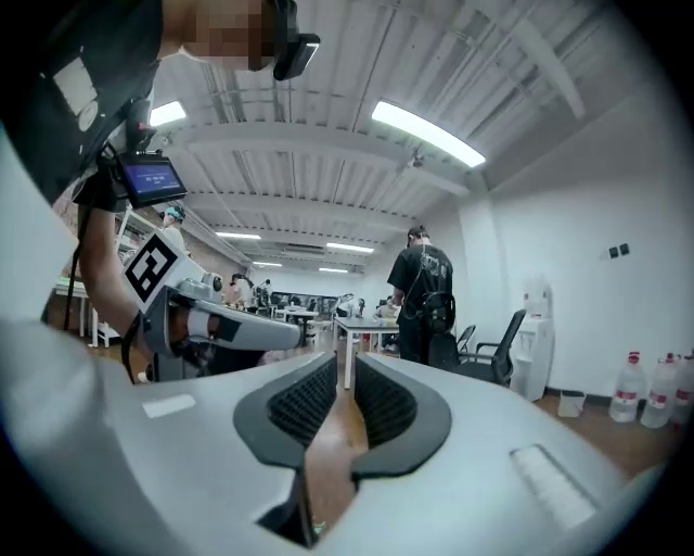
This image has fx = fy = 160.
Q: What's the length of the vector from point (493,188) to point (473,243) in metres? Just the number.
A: 0.71
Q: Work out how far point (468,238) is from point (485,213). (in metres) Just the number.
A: 0.37
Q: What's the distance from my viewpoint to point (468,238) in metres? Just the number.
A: 1.78
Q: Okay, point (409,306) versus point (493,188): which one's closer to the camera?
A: point (409,306)
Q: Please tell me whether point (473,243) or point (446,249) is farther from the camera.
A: point (446,249)
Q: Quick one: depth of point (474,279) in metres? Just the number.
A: 1.68
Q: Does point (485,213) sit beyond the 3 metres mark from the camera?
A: no
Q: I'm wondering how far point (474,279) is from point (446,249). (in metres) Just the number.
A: 0.71
